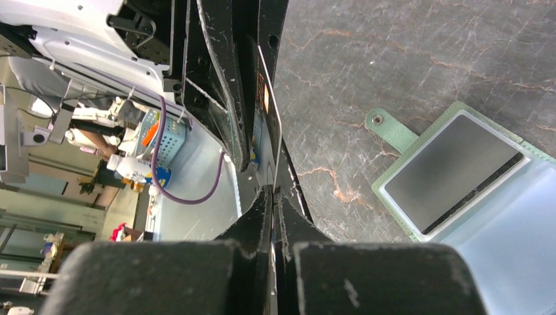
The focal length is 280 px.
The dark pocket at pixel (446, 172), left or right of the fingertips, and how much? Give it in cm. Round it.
14cm right

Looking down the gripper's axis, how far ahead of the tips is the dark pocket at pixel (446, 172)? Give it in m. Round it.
~0.05m

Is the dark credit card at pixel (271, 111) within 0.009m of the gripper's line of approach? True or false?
false

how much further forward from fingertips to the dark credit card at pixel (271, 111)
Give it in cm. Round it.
~4cm

